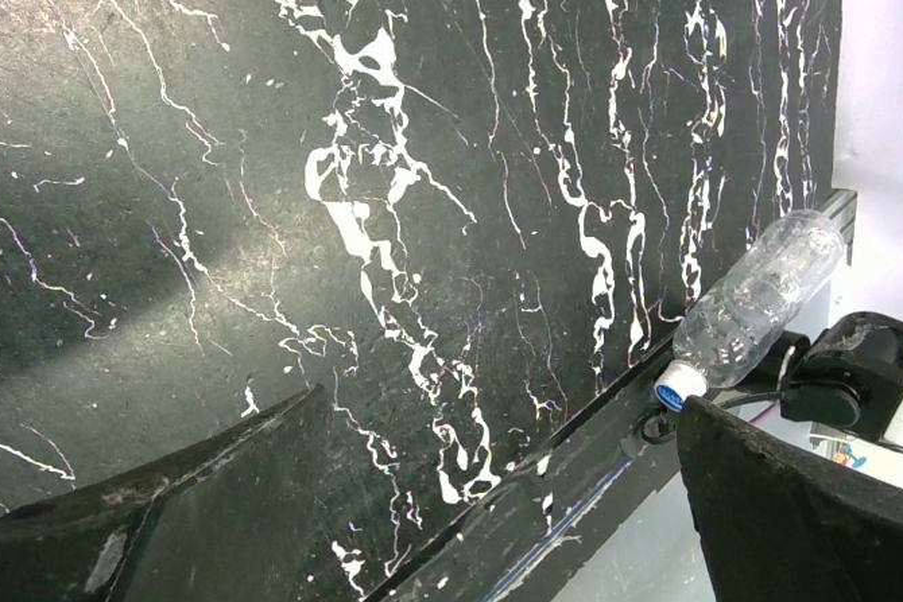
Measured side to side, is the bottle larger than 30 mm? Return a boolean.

True

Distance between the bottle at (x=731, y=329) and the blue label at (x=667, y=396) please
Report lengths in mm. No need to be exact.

About 67 mm

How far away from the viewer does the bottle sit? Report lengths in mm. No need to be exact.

About 423 mm

